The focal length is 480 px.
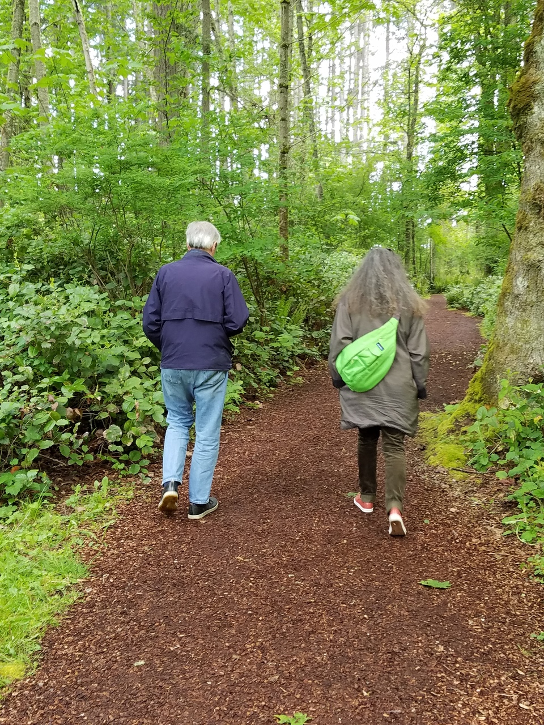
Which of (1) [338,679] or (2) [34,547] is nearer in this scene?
(1) [338,679]

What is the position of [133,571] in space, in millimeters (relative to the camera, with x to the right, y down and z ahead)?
(-890, 1342, 3115)

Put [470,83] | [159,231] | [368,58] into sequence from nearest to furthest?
1. [159,231]
2. [470,83]
3. [368,58]

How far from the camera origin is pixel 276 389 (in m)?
7.28

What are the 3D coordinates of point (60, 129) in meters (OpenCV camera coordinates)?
(-2.62, -2.88, 6.01)

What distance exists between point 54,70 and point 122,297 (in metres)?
4.10

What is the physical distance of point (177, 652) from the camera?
2.37 meters

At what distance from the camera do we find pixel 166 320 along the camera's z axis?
3596 millimetres

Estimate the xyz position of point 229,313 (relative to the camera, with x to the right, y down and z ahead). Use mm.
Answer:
(-312, -362, 3586)

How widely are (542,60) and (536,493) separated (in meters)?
3.66

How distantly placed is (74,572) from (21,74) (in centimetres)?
1359

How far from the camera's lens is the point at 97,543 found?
347cm

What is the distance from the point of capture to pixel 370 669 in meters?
2.17

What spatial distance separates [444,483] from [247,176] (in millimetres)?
5121

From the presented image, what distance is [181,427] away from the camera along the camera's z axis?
148 inches

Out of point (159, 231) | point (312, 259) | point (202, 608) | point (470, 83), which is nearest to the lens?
point (202, 608)

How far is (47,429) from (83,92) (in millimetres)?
7014

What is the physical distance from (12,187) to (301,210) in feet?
18.4

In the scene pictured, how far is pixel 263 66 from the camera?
82.8 feet

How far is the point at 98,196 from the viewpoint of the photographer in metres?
6.22

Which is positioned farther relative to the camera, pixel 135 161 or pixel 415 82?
pixel 415 82

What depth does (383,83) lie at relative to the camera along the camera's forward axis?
26750 millimetres

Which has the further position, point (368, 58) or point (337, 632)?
point (368, 58)
